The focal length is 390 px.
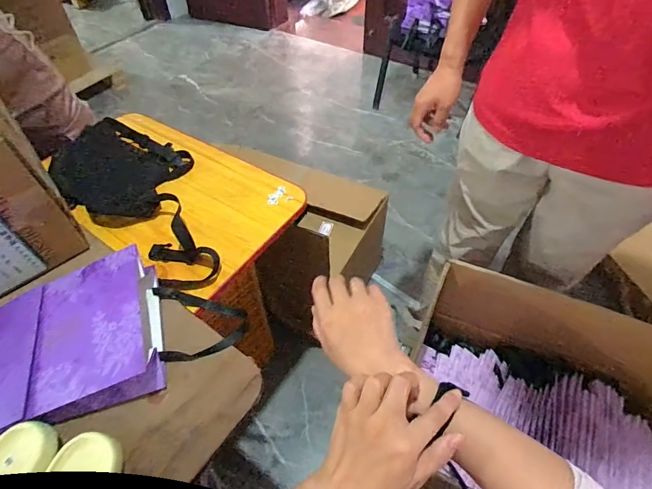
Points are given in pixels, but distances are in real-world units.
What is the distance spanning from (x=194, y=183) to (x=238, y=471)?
739 millimetres

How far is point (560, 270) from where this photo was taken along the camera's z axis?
0.798 meters

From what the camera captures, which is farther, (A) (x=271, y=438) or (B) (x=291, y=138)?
(B) (x=291, y=138)

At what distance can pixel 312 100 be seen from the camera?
7.341ft

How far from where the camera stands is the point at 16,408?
46.8cm

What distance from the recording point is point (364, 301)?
0.427 metres

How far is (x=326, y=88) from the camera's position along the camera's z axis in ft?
7.581

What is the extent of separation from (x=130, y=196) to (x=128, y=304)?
0.319m

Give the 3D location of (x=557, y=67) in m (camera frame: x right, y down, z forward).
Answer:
(0.324, -0.249, 0.576)

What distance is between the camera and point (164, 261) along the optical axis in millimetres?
666

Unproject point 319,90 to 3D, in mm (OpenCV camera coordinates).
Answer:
(-41, -893, 2286)

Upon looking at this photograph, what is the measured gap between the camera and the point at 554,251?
2.543ft

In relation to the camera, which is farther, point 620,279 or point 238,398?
point 620,279

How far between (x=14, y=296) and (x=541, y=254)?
947 millimetres

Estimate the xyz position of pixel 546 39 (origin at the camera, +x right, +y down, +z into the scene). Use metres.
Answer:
(0.310, -0.291, 0.580)

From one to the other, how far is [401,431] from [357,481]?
5.5 centimetres

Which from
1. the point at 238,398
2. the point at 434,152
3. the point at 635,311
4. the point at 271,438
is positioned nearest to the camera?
the point at 238,398

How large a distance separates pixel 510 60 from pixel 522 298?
49.5 cm

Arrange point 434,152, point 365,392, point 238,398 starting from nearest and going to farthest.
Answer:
point 365,392 < point 238,398 < point 434,152

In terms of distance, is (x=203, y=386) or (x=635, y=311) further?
(x=635, y=311)

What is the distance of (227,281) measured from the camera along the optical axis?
0.646m

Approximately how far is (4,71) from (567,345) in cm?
130.1

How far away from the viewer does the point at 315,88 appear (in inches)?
89.16
